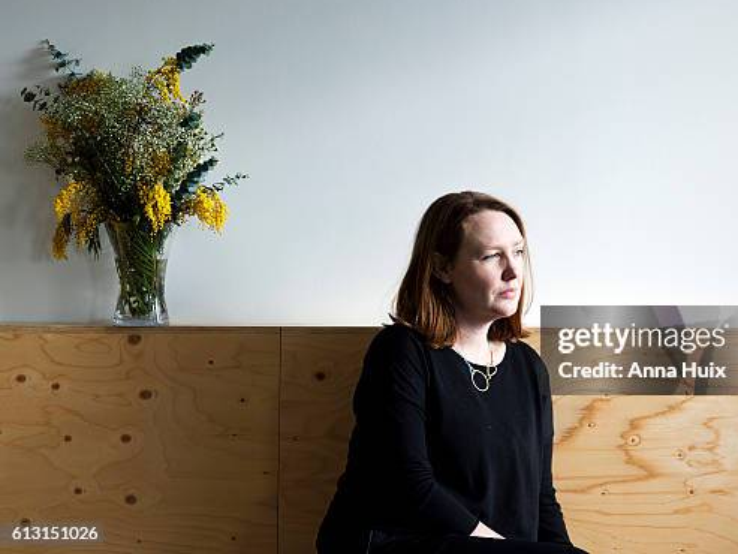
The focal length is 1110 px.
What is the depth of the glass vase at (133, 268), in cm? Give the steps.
Edges: (135, 228), (142, 325)
True size ≈ 21.8 cm
Size in pixels = √((142 − 135)² + (325 − 228)²) = 97 px
Distance from the camera = focal length × true size / size in pixels = 1110 × 21.8 / 97 = 249.5 cm
